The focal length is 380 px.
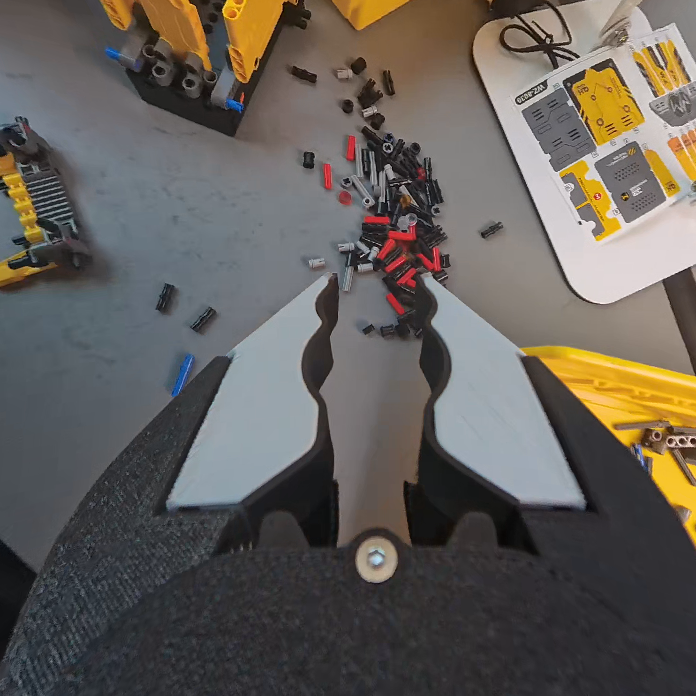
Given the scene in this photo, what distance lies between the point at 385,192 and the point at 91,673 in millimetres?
244

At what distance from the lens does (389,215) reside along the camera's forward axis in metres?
0.24

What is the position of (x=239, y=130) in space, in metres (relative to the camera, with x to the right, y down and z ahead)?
(-0.066, -0.139, 0.235)

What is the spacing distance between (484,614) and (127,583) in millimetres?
48

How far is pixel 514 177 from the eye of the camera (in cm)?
25.4

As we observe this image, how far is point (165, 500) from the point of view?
6.8 centimetres

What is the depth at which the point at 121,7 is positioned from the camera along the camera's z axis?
18.4cm

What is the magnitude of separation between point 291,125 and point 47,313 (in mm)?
179

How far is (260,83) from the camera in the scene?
9.31 inches

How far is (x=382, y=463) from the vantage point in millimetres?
240

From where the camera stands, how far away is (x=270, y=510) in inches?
2.69

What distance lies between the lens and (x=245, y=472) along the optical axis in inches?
2.79

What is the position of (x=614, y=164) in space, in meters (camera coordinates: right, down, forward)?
(0.197, -0.135, 0.248)

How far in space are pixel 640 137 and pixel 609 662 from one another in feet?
1.12

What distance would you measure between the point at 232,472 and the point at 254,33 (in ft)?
0.71

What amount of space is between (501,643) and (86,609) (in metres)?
0.05

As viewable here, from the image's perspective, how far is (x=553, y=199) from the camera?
9.93 inches

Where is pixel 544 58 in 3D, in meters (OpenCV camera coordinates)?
(0.150, -0.220, 0.254)
